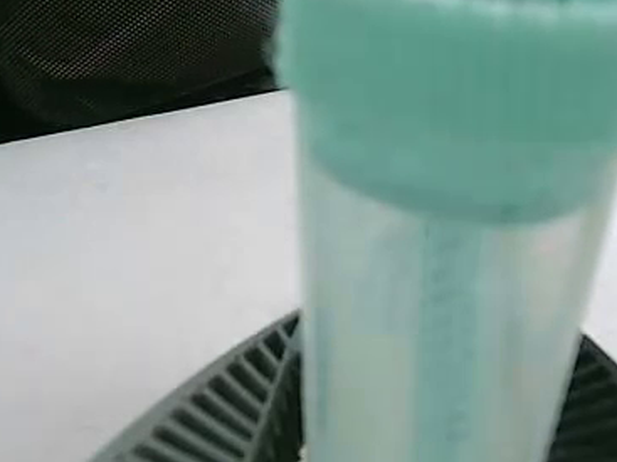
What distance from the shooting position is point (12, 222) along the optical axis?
40.4 cm

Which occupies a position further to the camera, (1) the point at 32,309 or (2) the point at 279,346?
(1) the point at 32,309

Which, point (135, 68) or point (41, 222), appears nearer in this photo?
point (41, 222)

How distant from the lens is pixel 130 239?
1.271ft

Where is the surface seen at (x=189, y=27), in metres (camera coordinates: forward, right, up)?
(0.630, -0.099, 0.169)

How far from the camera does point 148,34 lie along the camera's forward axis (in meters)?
0.624

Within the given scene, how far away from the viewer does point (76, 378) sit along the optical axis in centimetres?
31.7

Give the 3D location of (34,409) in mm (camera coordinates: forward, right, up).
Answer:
(307, -104, -67)

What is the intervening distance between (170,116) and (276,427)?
398mm

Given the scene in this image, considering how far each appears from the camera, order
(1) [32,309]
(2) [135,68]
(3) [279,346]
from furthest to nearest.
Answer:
(2) [135,68] → (1) [32,309] → (3) [279,346]

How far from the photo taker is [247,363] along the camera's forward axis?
0.117 metres

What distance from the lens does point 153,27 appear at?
621 mm

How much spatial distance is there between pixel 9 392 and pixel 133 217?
4.50 inches

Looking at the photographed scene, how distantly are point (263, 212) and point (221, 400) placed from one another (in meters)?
0.291

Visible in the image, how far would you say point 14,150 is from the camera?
462 mm

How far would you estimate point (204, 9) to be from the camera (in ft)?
2.040

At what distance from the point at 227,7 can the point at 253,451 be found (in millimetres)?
574

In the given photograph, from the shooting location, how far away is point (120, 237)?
1.273 feet

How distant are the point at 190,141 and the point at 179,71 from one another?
0.217 m

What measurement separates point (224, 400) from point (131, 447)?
14 millimetres

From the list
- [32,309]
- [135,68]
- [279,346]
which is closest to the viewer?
[279,346]

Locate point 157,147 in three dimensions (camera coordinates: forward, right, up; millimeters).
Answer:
(456, -89, 50)

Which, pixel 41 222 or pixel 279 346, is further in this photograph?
pixel 41 222
